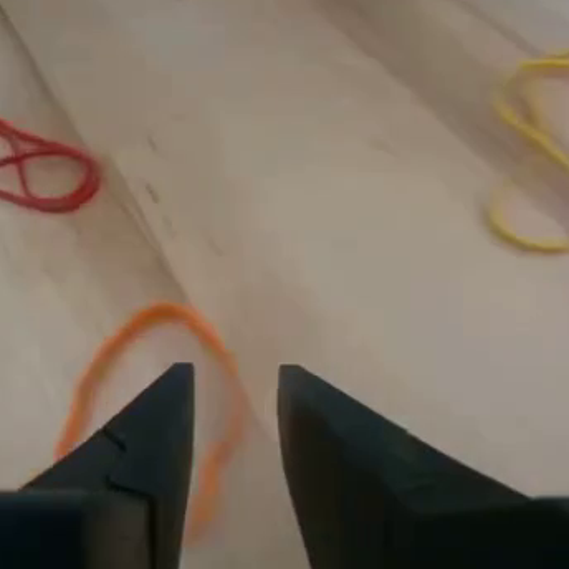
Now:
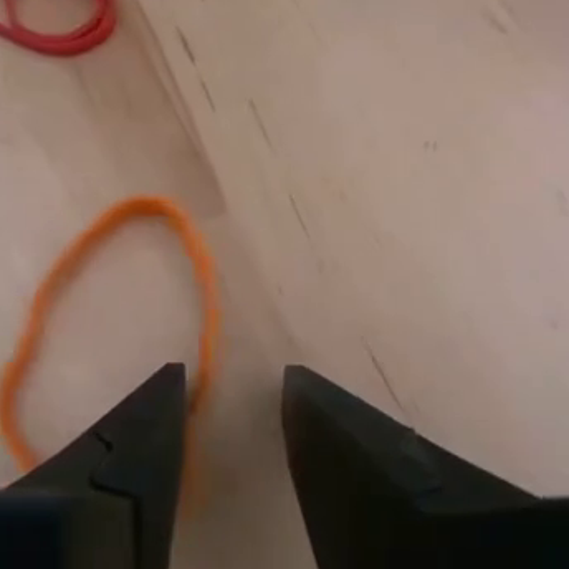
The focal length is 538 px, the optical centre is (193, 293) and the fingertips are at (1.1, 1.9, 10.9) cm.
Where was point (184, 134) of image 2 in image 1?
[157, 262]
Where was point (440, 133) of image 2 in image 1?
[353, 233]
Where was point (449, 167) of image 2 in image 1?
[361, 257]
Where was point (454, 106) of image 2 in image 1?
[359, 212]
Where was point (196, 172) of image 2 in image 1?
[171, 290]
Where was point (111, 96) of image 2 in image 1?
[100, 239]
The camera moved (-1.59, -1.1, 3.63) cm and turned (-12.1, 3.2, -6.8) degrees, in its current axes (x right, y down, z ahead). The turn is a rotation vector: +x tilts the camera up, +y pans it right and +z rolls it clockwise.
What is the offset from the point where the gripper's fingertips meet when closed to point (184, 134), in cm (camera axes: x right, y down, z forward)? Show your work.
In image 1: (157, 262)
Lens distortion: small
With the camera's turn undone = (157, 262) rotated by (12.1, -3.2, 6.8) degrees = (136, 138)
Disparity in x = 136 - 184 = -48 px
Pixels from centre = 136 - 193 = -57 px
Depth = (focal length * move right - pixels from centre * move ahead) / disparity = (538 * (-1.59) - (-57) * 3.63) / (-48) = (-855.42 - (-206.91)) / (-48) = -648.51 / (-48) = 13.5 cm
Right of the camera = (x - centre x) * depth / focal length = (184 - 193) * 13.5 / 538 = -0.2 cm
Down from the camera = (y - centre y) * depth / focal length = (134 - 293) * 13.5 / 538 = -4.0 cm
From the fingertips = (right, down, depth) - fingertips = (-0.2, -4.0, 13.5) - (1.1, 1.9, 10.9) = (-1.3, -5.9, 2.6) cm
Between the fingers? no
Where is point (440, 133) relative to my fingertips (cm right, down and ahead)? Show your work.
In image 1: (353, 233)
Lens distortion: small
With the camera's turn undone = (353, 233) rotated by (12.1, -3.2, 6.8) degrees = (340, 134)
Disparity in x = 340 - 440 = -100 px
Pixels from centre = 340 - 193 = 147 px
Depth = (focal length * move right - pixels from centre * move ahead) / disparity = (538 * (-1.59) - 147 * 3.63) / (-100) = (-855.42 - 533.61) / (-100) = -1389.03 / (-100) = 13.9 cm
Right of the camera = (x - centre x) * depth / focal length = (440 - 193) * 13.9 / 538 = 6.4 cm
Down from the camera = (y - centre y) * depth / focal length = (133 - 293) * 13.9 / 538 = -4.1 cm
From the fingertips = (right, down, depth) - fingertips = (6.4, -4.1, 13.9) - (1.1, 1.9, 10.9) = (5.3, -6.0, 3.0) cm
Between the fingers? no
